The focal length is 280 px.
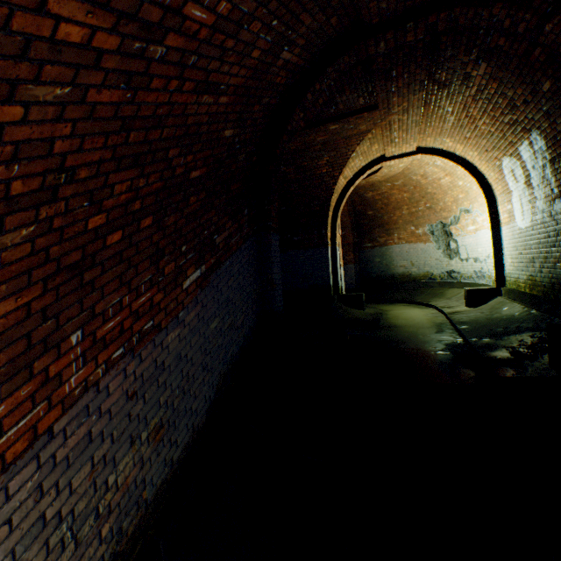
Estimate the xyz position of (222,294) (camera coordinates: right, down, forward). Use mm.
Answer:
(-737, 172, 3547)

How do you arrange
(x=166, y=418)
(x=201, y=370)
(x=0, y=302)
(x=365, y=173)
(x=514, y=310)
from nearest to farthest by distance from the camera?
1. (x=0, y=302)
2. (x=166, y=418)
3. (x=201, y=370)
4. (x=514, y=310)
5. (x=365, y=173)

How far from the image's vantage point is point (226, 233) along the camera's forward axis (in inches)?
144

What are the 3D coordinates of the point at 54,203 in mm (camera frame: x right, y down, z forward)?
(-1296, -440, 1610)

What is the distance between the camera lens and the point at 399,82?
16.1 feet

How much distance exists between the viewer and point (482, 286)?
339 inches

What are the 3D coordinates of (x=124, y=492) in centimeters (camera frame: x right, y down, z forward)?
(-122, 166, 221)

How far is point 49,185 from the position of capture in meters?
1.54

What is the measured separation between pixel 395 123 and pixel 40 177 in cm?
688

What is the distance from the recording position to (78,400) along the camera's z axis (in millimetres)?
1920

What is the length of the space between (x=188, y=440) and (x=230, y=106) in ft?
11.2

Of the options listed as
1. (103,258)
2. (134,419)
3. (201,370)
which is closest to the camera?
(103,258)

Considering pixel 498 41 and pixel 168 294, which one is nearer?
pixel 168 294

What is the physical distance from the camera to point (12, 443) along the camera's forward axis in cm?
158

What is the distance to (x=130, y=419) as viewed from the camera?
89.8 inches

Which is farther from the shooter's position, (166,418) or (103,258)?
(166,418)

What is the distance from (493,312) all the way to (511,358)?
3.09 meters

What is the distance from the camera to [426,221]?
1118 centimetres

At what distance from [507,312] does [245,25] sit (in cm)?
698

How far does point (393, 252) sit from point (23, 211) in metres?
12.8

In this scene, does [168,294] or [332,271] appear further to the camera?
[332,271]

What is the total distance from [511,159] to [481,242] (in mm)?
3406

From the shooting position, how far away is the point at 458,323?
6.30 meters
